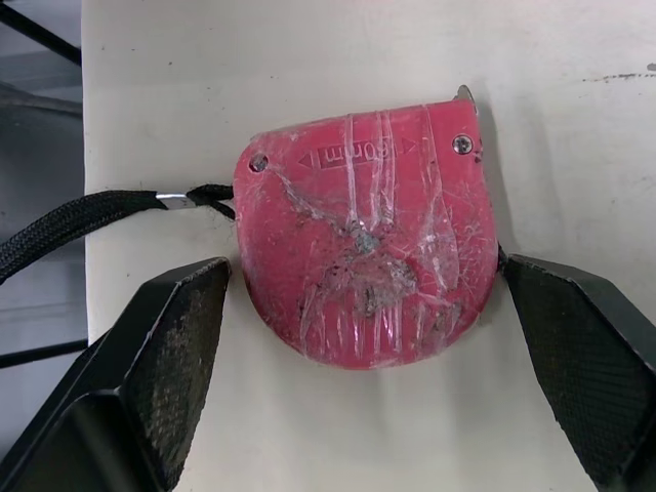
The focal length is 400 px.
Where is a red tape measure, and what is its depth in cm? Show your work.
Pixel: (365, 261)
Endpoints: (243, 269), (492, 211)
Span in the image = √((492 - 243)² + (269 - 211)²) = 256 px
True span ≈ 5.7 cm
Distance = focal length · true span / span in the image = 400 · 5.7 / 256 = 8.9 cm
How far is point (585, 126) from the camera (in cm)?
10.4
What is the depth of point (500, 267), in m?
0.100
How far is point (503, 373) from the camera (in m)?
0.095
